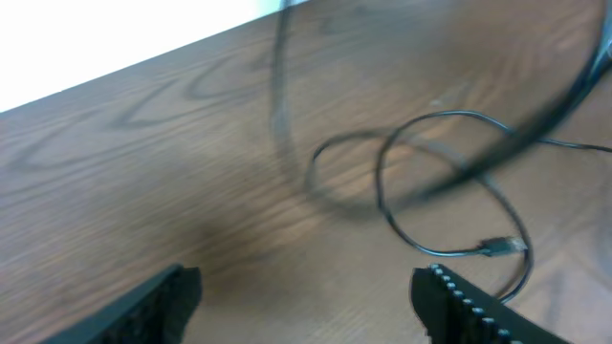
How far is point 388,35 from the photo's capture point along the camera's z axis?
0.504 meters

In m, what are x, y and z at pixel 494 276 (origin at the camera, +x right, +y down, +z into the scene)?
(0.178, 0.100, 0.294)

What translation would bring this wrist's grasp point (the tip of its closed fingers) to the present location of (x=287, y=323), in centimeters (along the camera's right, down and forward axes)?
(-1.7, 9.6, 17.1)

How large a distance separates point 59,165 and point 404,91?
0.434 m

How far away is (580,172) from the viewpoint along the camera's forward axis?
36.6 centimetres

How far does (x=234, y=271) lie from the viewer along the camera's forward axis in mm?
288

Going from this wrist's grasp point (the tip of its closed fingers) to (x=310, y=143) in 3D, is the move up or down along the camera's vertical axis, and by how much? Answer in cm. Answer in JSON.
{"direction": "up", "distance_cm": 6.8}

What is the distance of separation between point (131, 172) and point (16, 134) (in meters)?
0.160

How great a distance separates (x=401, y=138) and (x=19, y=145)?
0.452 metres

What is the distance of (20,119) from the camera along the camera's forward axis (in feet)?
1.242

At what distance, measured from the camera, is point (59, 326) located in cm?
25.8

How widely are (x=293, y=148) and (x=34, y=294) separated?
0.915 feet

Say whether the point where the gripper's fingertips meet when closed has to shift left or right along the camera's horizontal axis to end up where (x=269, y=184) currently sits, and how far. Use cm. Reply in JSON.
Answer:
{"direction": "left", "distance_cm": 4.2}

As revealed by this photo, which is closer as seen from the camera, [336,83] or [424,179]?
[424,179]

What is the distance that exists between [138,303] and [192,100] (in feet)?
1.234

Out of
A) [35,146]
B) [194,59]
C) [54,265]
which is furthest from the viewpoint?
[194,59]

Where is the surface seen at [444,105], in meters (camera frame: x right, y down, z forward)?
(0.184, -0.090, 0.419)

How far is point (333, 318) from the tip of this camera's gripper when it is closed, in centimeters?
19.9

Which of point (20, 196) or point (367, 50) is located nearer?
point (20, 196)

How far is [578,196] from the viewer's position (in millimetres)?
347

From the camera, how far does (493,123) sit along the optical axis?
404 mm

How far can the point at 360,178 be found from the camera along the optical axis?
1.148 feet

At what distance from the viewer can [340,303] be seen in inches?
10.89

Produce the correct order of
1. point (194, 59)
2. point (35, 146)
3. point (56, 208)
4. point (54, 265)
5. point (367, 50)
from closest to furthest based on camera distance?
point (54, 265) → point (56, 208) → point (35, 146) → point (194, 59) → point (367, 50)

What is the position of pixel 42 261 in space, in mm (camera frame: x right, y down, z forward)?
(-248, 83, 286)

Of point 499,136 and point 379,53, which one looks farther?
point 379,53
